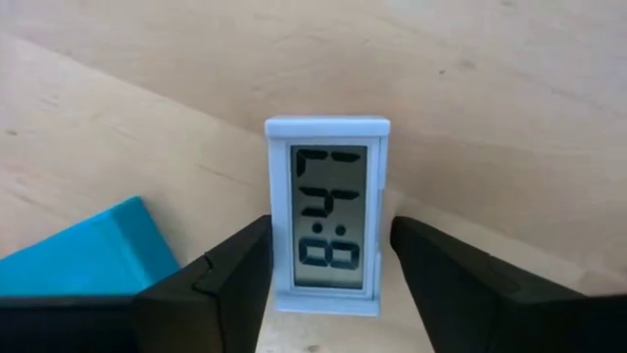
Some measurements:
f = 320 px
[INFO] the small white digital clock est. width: 33 mm.
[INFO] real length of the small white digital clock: 61 mm.
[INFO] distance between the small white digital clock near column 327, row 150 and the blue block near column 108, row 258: 81 mm.
